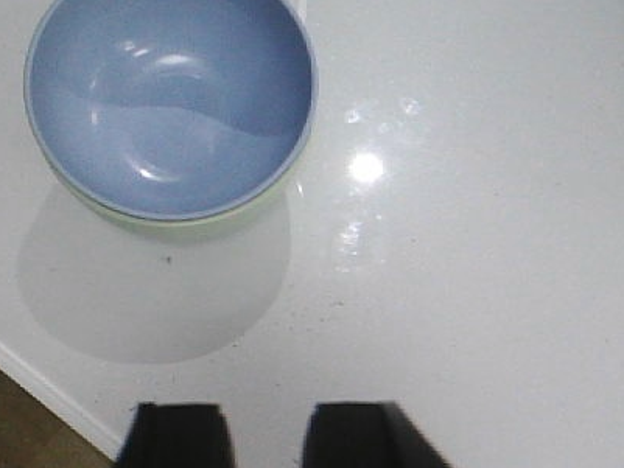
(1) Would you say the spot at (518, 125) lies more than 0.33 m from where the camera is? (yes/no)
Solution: yes
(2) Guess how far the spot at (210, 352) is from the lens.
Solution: 0.375 m
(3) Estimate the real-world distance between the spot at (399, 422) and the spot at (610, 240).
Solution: 0.341 m
